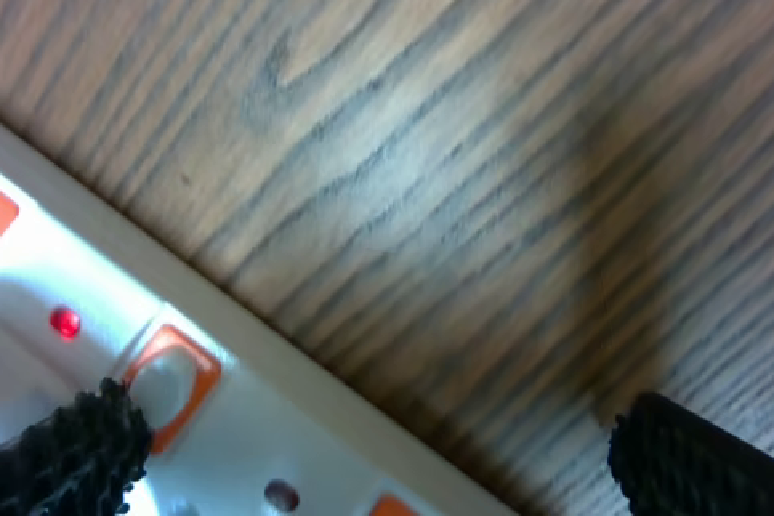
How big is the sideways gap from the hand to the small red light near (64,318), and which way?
Left by 64 mm.
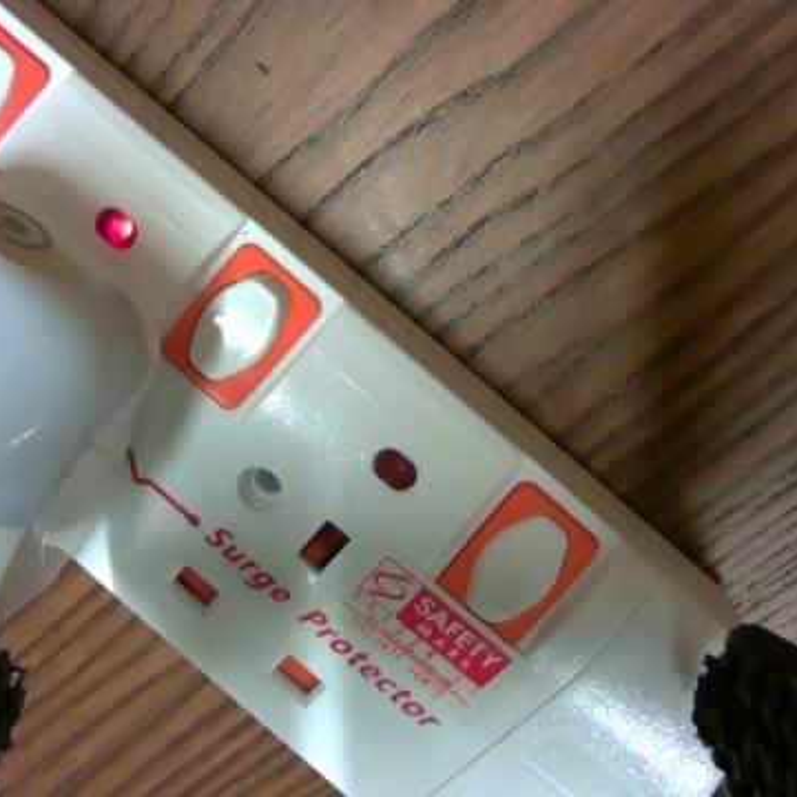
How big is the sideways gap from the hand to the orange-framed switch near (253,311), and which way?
Left by 18 mm.
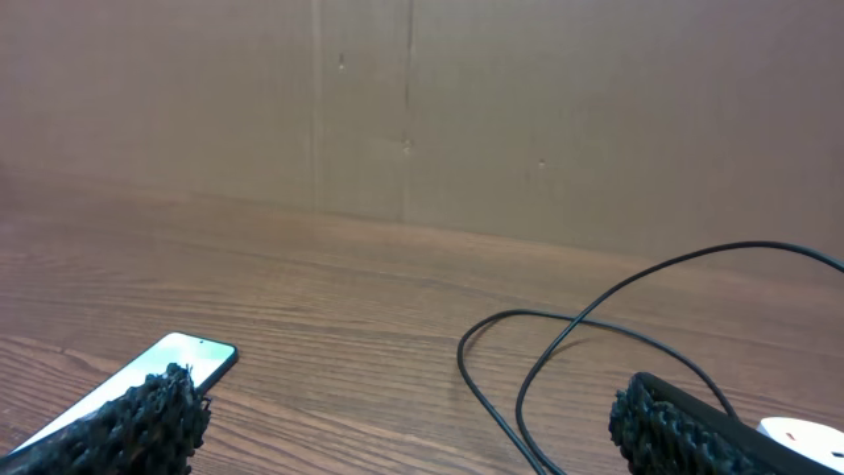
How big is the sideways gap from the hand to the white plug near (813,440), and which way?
Right by 267 mm.
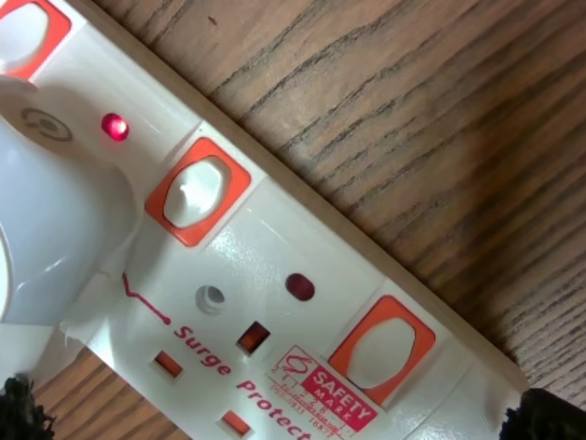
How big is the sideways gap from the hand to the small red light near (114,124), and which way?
Left by 38 mm.
